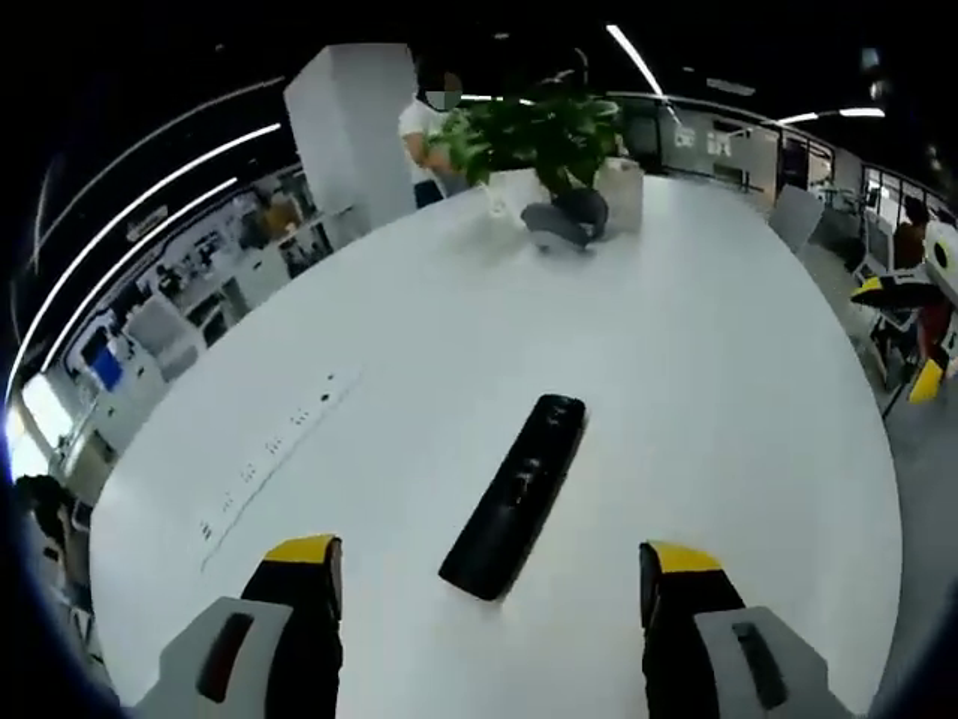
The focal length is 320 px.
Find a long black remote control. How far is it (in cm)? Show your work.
Location: (517, 495)
Edge pixels: (494, 479), (550, 512)
Apparent size = √((550 − 494)² + (512 − 479)²) = 65 px
Physical size ≈ 4.2 cm
Depth = focal length × physical size ÷ apparent size = 320 × 4.2 ÷ 65 = 20.7 cm
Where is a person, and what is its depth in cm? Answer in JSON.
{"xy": [427, 128], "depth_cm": 102.1}
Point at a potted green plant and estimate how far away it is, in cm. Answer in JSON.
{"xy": [547, 143], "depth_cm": 41.1}
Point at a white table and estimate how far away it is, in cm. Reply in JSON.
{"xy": [704, 375], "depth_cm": 24.4}
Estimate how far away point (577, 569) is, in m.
0.158
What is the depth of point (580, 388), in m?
0.259
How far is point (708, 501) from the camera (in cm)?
16.6
